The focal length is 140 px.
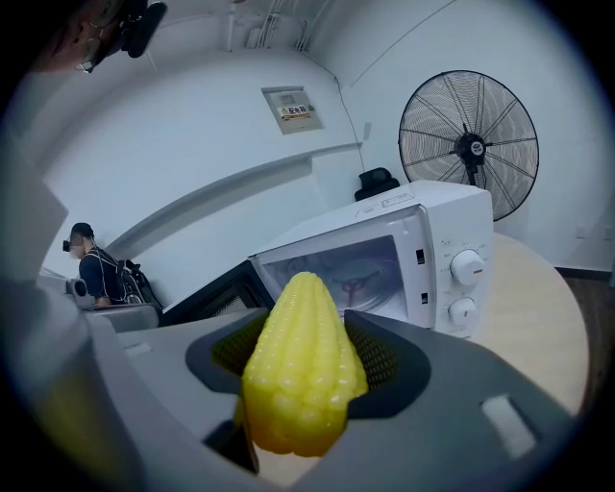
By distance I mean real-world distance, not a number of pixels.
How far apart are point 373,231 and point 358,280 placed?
0.852 feet

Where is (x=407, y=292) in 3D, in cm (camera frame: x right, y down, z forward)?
(16.1, 8.4, 19.9)

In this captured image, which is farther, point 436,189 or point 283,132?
point 283,132

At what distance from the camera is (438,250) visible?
0.133 meters

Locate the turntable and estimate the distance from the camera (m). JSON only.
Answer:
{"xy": [356, 280], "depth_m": 0.416}

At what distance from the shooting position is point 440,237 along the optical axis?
0.127 meters

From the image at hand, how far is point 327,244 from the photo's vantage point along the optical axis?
0.761 feet

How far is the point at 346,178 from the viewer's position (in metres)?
1.295

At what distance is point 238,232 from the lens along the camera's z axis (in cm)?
105.4

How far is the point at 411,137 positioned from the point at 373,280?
2.394ft

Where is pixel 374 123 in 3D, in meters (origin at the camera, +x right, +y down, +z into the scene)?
(0.657, -1.165, 1.130)

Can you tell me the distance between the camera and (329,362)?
0.184ft

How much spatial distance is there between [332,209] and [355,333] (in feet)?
4.162

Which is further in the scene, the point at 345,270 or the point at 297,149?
the point at 297,149

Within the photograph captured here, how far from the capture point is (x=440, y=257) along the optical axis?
0.134 m

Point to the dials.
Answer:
[467, 265]

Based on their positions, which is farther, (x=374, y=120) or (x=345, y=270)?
(x=374, y=120)

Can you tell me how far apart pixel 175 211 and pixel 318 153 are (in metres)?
1.264

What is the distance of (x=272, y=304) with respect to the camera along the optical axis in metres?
0.341
